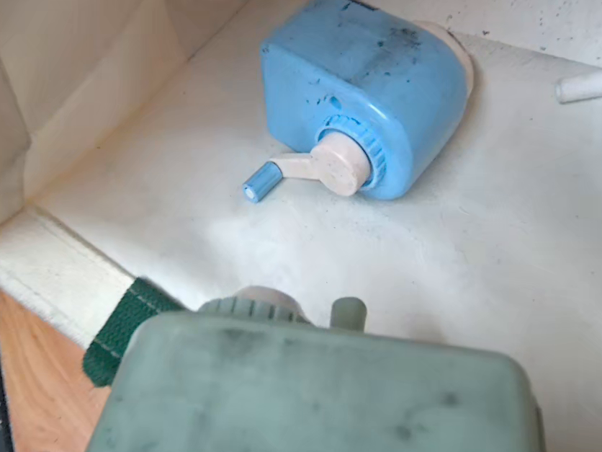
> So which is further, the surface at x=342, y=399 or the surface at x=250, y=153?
The surface at x=250, y=153
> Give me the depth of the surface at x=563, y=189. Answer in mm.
About 215 mm
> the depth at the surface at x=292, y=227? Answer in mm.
About 226 mm
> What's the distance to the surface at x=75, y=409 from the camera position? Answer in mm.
About 229 mm
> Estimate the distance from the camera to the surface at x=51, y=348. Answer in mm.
About 245 mm
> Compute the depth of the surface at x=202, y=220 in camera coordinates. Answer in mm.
About 233 mm
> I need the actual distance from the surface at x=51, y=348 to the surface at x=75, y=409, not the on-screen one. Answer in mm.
About 34 mm
